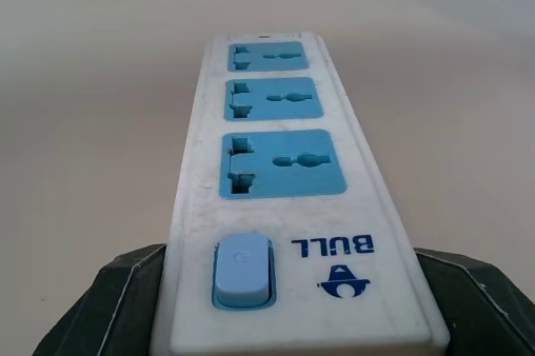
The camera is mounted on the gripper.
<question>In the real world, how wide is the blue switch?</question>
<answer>About 11 mm.</answer>
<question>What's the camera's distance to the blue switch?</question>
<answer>Maybe 78 mm.</answer>
